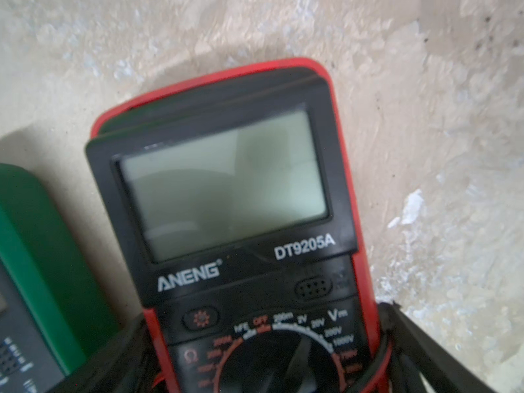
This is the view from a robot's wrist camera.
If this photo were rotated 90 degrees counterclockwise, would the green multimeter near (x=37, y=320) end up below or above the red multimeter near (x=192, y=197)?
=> below
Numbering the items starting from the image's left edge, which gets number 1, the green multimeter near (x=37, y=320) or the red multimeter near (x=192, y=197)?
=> the green multimeter
